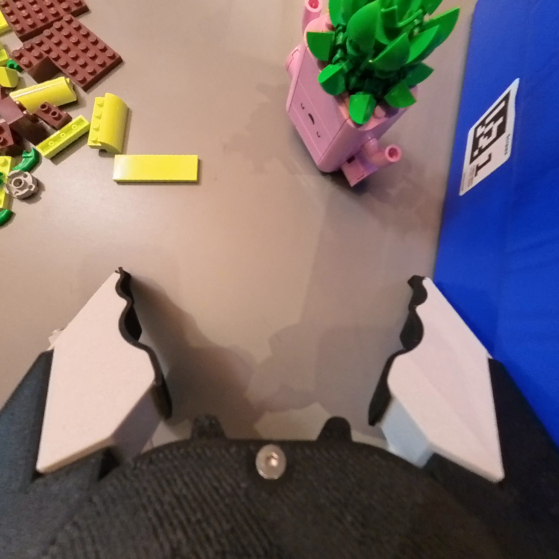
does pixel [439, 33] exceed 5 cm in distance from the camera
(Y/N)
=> Y
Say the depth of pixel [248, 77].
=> It's roughly 16.6 cm from the lens.
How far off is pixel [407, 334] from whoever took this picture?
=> Roughly 10.3 cm from the viewpoint.
